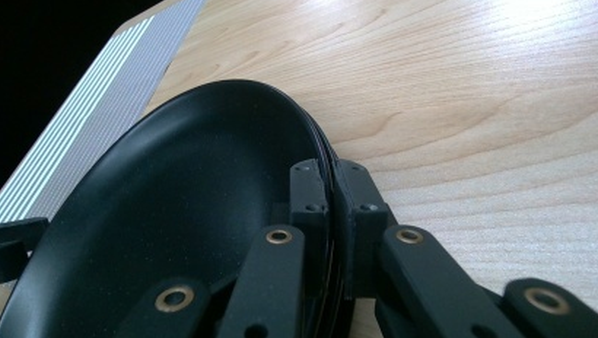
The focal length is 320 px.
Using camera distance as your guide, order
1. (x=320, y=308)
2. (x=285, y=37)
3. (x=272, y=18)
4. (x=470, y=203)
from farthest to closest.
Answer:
1. (x=272, y=18)
2. (x=285, y=37)
3. (x=470, y=203)
4. (x=320, y=308)

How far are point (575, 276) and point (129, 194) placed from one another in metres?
0.239

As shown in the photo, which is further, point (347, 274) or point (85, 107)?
point (85, 107)

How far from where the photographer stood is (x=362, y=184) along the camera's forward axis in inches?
3.50

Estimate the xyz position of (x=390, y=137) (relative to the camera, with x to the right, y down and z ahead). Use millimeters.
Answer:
(48, -17, 167)

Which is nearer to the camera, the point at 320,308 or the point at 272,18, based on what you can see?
the point at 320,308

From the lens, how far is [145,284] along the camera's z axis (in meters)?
0.182

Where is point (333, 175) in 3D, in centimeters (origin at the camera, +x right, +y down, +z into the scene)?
(1.1, 0.2, 10.1)

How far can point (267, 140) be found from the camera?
17.0 centimetres

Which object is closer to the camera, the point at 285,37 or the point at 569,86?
the point at 569,86

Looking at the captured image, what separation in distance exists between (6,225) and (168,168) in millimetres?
126

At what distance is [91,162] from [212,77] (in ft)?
0.584

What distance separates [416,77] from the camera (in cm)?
17.8

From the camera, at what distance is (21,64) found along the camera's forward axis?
38.31 inches

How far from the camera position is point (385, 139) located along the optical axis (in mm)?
168

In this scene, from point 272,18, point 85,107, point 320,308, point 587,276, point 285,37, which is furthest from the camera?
point 85,107

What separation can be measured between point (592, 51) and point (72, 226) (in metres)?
0.301

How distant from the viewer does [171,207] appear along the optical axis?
20.0 cm

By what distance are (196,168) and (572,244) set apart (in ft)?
0.610

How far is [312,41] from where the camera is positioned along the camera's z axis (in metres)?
0.250

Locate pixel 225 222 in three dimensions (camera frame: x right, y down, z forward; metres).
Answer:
(-0.040, 0.029, 0.173)

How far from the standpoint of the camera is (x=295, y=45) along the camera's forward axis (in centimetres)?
26.0

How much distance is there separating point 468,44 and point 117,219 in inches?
9.51
